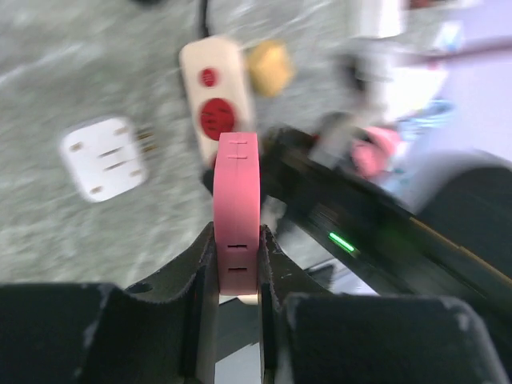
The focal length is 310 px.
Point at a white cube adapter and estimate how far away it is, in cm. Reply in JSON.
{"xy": [100, 152], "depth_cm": 25.2}
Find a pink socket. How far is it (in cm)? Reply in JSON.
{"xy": [237, 164], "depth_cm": 12.5}
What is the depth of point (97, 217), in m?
0.287
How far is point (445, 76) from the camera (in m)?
0.648
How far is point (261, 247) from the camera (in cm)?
11.7
